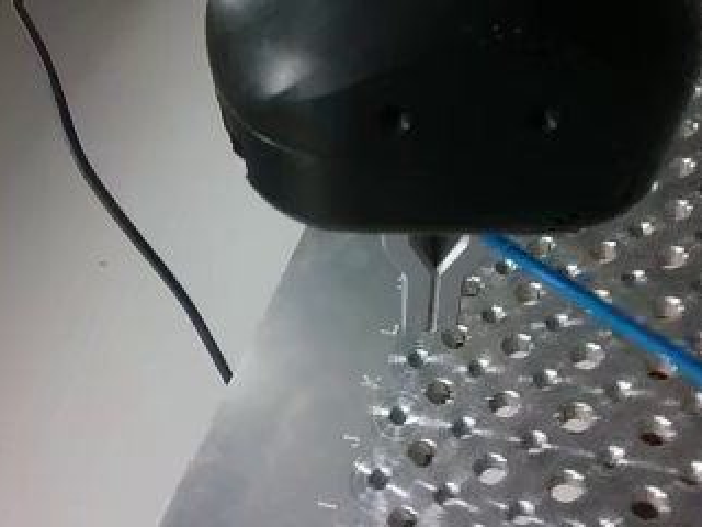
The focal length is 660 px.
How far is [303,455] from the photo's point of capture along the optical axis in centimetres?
20.2

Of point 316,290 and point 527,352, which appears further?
point 316,290

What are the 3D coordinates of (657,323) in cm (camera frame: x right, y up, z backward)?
(9.1, -1.8, -19.4)

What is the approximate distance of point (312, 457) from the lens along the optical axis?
0.201 m

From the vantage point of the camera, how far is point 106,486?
0.882 metres

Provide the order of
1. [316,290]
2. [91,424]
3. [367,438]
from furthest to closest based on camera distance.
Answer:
[91,424], [316,290], [367,438]

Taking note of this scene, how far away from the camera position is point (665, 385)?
182 millimetres

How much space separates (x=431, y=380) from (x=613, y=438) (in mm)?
55

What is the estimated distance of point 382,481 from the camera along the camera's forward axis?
0.621ft

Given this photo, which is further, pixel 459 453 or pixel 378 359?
pixel 378 359

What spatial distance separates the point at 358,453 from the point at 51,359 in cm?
97.6

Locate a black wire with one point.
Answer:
(119, 220)

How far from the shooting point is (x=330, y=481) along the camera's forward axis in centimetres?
19.4

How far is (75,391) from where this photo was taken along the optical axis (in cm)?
99.8

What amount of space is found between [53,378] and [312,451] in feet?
3.083

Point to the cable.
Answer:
(657,350)

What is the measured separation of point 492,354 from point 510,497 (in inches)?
1.76

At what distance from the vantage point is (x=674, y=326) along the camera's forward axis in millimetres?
192

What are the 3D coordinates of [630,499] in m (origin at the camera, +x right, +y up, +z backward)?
(0.072, -0.061, -0.167)
